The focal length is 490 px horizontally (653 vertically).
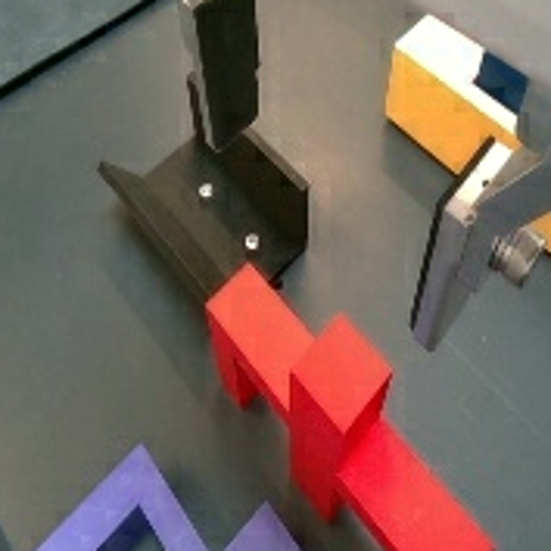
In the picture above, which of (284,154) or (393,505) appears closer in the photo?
(393,505)

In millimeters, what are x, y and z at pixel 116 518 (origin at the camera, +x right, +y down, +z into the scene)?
(-79, 91, 241)

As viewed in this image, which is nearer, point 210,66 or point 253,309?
point 210,66

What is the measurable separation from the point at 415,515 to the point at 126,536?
150 millimetres

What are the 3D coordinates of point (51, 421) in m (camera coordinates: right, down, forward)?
(-0.137, 0.067, 0.298)

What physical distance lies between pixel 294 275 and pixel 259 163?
0.204 ft

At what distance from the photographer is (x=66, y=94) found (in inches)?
17.06

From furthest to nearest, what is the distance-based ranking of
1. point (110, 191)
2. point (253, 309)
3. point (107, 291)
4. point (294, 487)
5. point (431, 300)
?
point (110, 191) → point (107, 291) → point (294, 487) → point (253, 309) → point (431, 300)

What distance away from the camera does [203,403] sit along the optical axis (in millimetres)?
301

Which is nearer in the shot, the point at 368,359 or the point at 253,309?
the point at 368,359

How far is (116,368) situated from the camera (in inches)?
12.33

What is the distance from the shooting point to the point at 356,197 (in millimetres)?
373

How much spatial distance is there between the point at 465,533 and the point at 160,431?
17.9 cm

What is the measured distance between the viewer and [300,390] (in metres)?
0.20

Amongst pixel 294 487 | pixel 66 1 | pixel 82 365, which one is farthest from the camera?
pixel 66 1

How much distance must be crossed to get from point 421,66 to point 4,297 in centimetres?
32.0

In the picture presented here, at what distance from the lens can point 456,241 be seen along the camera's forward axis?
0.11 m

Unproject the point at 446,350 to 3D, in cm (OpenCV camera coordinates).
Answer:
(11.2, 3.7, 31.2)

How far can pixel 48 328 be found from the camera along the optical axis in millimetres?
328

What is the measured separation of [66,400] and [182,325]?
79 millimetres

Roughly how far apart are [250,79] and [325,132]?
0.24 metres

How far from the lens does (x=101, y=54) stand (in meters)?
0.46

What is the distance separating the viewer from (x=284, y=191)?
0.33m
